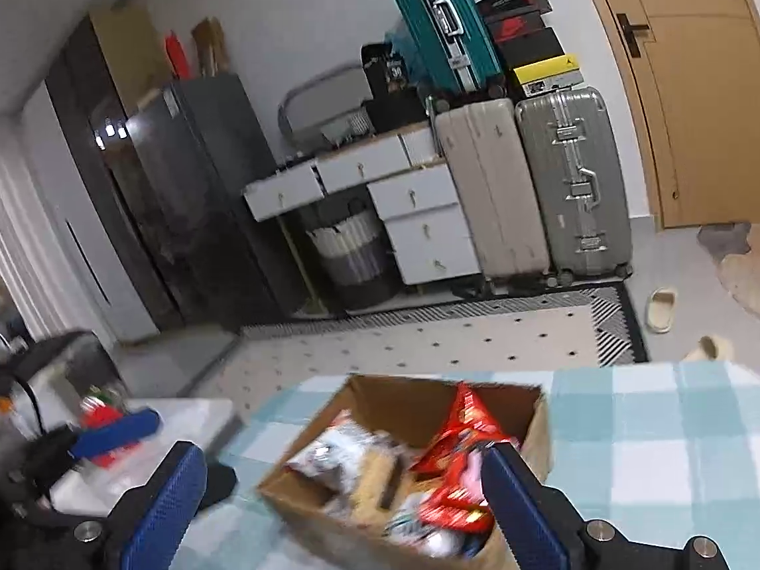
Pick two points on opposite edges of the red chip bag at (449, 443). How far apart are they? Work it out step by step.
Physical span: about 8.0 cm
Opposite edges: (414, 473), (487, 412)
Span in pixels = sqrt((487 - 414)^2 + (473 - 412)^2) = 95 px
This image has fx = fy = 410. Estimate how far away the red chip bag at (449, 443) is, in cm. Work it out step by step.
Depth = focal length * physical span / span in pixels = 410 * 8.0 / 95 = 34.5 cm
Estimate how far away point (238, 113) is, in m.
2.09
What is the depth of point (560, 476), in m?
0.34
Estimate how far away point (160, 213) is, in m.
2.41
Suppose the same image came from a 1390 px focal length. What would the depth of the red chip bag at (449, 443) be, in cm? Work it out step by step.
Depth = focal length * physical span / span in pixels = 1390 * 8.0 / 95 = 117.1 cm
